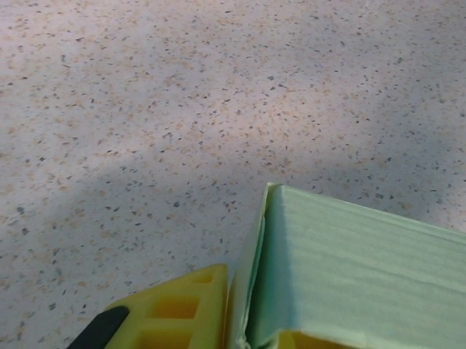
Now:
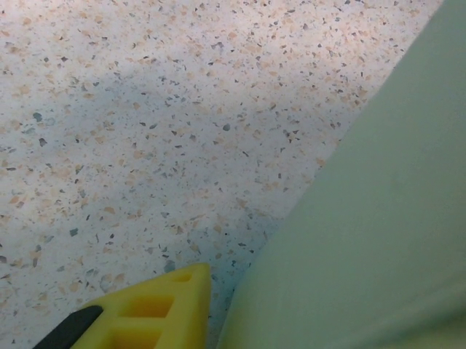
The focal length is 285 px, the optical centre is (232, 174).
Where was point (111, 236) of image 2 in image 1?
[84, 306]
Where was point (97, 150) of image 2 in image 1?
[71, 234]
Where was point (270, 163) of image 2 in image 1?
[213, 230]
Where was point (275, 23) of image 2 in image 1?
[214, 112]
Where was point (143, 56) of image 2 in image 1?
[106, 150]
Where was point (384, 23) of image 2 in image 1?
[302, 103]
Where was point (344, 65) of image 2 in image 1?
[271, 141]
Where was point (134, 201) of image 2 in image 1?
[102, 274]
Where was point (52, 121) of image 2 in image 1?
[33, 213]
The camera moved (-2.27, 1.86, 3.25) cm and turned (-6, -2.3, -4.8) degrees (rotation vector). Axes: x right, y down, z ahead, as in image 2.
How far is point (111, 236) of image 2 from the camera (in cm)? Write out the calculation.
Match in image 1: (84, 306)
Lens distortion: small
Without the rotation = (84, 306) rotated by (6, 2.3, 4.8) degrees = (95, 258)
Parallax in y = 258 − 236 = 22 px
Pixels from centre = 258 − 174 = 84 px
Depth = (focal length × move down − pixels from centre × move ahead) / parallax = (285 × 1.86 − 84 × 3.25) / 22 = (530.1 − 273) / 22 = 257.1 / 22 = 11.7 cm
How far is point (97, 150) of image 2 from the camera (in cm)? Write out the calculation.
Match in image 1: (71, 234)
Lens distortion: small
Without the rotation = (71, 234) rotated by (6, 2.3, 4.8) degrees = (85, 190)
Parallax in y = 190 − 150 = 40 px
Pixels from centre = 190 − 174 = 16 px
Depth = (focal length × move down − pixels from centre × move ahead) / parallax = (285 × 1.86 − 16 × 3.25) / 40 = (530.1 − 52) / 40 = 478.1 / 40 = 12.0 cm
